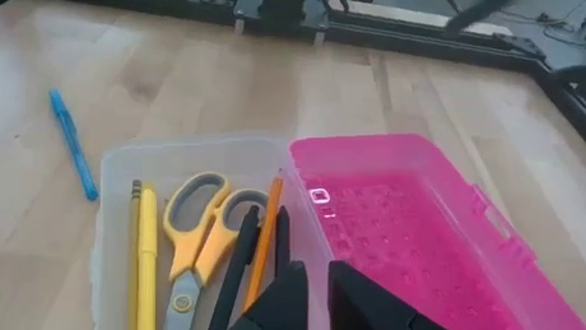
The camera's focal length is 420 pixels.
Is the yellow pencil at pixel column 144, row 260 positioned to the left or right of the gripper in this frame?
Going by the photo, left.
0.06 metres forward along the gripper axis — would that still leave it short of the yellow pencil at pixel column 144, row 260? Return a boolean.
true
